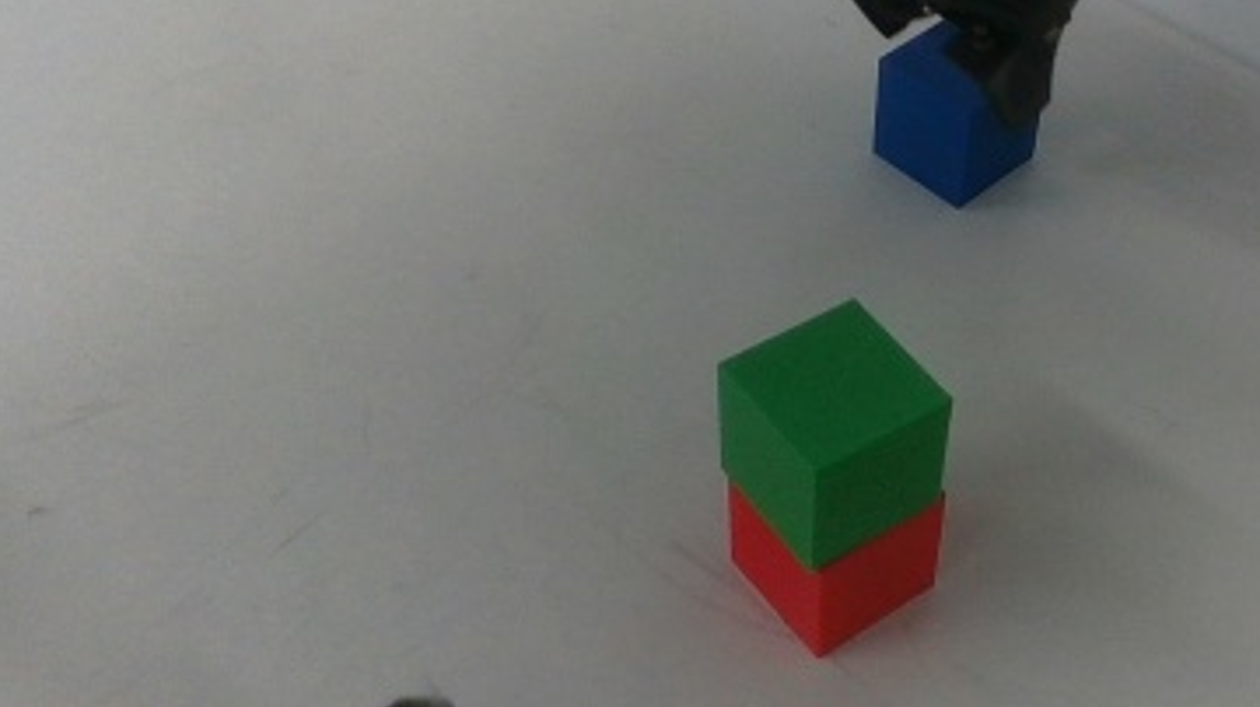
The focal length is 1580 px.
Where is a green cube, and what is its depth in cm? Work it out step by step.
Position in the image: (834, 407)
Edges: (783, 333), (887, 527)
Size in the image = √((887 − 783)² + (527 − 333)²) = 220 px
Actual size ≈ 6.8 cm
Distance from the camera = focal length × actual size ÷ size in the image = 1580 × 6.8 ÷ 220 = 48.8 cm
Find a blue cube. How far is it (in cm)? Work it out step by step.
Position in the image: (943, 141)
Edges: (884, 56), (993, 179)
Size in the image = √((993 − 884)² + (179 − 56)²) = 164 px
Actual size ≈ 6.9 cm
Distance from the camera = focal length × actual size ÷ size in the image = 1580 × 6.9 ÷ 164 = 66.5 cm
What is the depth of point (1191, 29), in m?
0.771
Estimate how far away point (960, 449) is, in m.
0.581
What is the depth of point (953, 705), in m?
0.507
